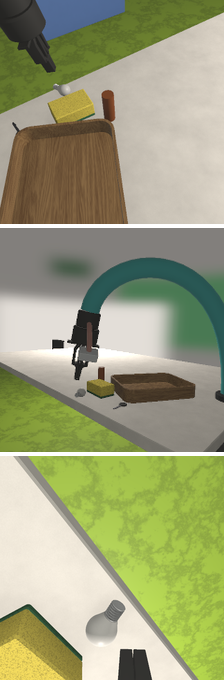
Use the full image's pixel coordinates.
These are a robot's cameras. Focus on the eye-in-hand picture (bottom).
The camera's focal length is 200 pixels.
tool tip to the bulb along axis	4 centimetres
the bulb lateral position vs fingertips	2 centimetres to the left
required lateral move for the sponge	Left
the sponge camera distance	15 centimetres
